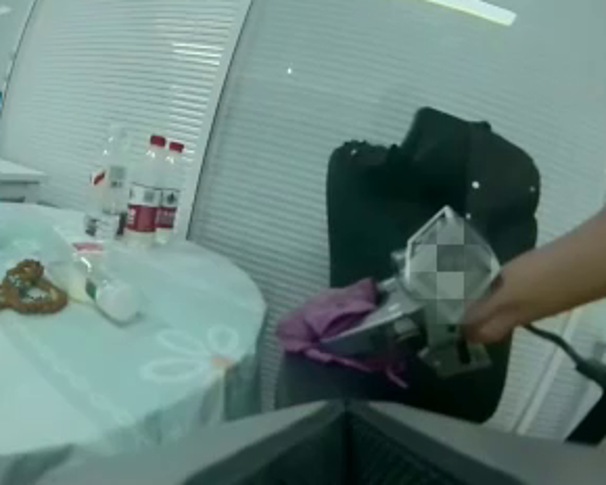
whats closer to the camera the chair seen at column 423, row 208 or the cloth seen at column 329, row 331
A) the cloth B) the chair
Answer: A)
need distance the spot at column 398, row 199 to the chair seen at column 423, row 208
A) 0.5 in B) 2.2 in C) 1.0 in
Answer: B)
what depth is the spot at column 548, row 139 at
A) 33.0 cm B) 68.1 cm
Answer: B)
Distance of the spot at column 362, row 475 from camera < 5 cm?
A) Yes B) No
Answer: B)
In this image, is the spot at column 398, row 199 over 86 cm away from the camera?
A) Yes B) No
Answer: B)
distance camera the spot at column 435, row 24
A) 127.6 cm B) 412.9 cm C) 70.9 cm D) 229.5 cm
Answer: C)
